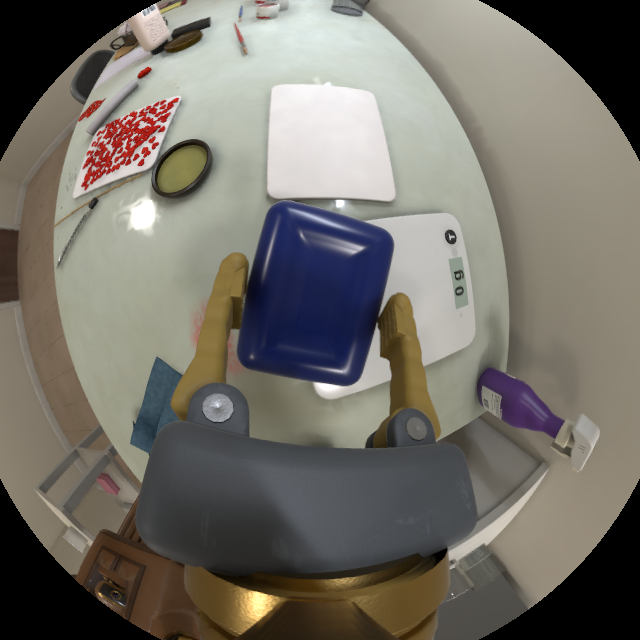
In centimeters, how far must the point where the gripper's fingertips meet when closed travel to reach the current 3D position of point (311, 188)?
12.8

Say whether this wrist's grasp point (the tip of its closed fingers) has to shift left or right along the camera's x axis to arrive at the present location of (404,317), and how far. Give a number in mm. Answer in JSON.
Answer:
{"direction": "right", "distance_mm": 50}

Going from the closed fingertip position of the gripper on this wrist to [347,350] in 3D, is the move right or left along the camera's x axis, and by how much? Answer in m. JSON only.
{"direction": "right", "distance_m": 0.018}

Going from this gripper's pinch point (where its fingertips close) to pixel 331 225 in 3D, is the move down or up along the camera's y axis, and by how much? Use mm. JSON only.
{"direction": "up", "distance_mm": 38}

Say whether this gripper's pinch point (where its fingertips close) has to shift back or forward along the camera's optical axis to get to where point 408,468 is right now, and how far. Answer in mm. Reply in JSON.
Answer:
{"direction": "back", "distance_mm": 94}

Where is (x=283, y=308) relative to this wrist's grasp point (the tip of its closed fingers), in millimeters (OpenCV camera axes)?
(-21, 12, -8)

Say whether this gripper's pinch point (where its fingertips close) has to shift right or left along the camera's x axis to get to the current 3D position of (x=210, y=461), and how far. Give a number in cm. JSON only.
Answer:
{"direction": "left", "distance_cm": 2.1}

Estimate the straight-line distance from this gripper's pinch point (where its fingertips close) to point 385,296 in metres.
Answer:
0.097

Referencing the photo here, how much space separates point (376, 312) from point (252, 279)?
81 mm

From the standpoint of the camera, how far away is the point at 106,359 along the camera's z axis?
187mm

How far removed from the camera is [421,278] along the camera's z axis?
0.208m

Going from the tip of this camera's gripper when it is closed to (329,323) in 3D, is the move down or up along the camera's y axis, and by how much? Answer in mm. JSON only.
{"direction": "down", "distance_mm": 21}

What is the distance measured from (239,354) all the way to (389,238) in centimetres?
12.3

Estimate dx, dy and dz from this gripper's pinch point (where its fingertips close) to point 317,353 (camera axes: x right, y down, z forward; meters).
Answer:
(-0.001, 0.039, -0.001)

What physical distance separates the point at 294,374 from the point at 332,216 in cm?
10.2

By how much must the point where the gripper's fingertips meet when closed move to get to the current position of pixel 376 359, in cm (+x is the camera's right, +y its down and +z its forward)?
(5.9, 5.9, 8.1)

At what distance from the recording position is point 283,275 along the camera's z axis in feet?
0.398

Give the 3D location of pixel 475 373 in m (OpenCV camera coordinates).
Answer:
(0.241, 0.083, 0.266)

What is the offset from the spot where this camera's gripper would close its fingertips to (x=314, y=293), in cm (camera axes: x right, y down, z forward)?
(-0.3, 0.3, -0.7)

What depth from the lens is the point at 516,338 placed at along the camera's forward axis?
0.282m
